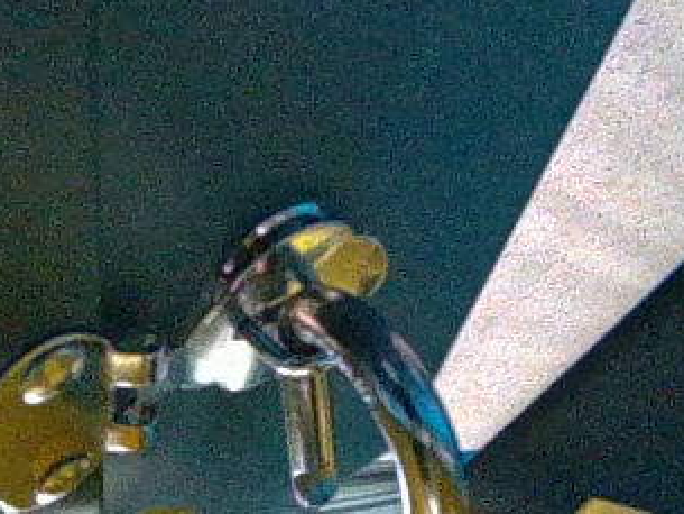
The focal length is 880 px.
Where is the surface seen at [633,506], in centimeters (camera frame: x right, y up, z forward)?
(23.4, -20.0, 70.9)

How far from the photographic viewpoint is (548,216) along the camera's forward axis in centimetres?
46.4

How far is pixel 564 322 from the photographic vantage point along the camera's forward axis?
0.62 meters

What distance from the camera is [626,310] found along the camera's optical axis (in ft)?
2.28

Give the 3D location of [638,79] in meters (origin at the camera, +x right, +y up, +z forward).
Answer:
(0.137, 0.082, 0.406)

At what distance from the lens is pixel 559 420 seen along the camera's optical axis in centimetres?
74.6

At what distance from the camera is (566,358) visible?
2.272 ft

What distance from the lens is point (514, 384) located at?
0.66 meters

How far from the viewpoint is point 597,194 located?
479mm

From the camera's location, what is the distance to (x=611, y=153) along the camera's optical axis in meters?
0.45

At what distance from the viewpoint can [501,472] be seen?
767mm
